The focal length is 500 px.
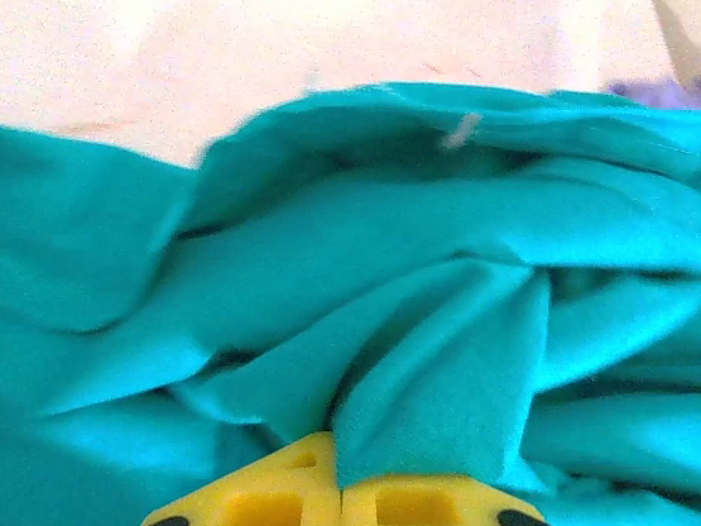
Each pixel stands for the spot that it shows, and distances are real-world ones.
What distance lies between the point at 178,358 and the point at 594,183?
107 mm

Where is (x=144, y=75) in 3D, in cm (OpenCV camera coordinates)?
(-7.8, -7.1, 18.7)

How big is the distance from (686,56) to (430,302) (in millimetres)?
707

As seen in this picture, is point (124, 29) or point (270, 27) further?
point (270, 27)

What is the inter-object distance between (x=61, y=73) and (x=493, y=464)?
7.13 inches

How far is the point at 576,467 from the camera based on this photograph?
10.6cm

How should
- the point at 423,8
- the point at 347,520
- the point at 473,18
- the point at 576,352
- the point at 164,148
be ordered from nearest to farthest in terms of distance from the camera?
the point at 347,520, the point at 576,352, the point at 164,148, the point at 423,8, the point at 473,18

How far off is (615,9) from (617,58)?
7.4 centimetres

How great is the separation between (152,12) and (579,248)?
185mm

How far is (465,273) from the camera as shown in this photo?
92 mm

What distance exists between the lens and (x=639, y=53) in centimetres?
53.1

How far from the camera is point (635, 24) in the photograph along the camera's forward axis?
0.549 metres

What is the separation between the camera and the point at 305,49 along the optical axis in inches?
9.51

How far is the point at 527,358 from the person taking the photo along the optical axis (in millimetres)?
85

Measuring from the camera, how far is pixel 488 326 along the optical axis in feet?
0.290

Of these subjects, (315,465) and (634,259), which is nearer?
(315,465)

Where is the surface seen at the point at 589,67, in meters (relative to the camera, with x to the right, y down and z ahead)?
(0.209, -0.171, 0.443)

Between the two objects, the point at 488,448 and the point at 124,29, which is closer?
the point at 488,448

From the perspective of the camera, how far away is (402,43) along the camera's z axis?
0.949 feet

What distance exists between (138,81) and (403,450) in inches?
6.76

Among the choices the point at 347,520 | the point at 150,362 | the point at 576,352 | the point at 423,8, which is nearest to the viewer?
the point at 347,520

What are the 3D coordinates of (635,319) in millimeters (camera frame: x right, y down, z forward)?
(59, 12, 104)

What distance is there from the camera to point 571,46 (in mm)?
432
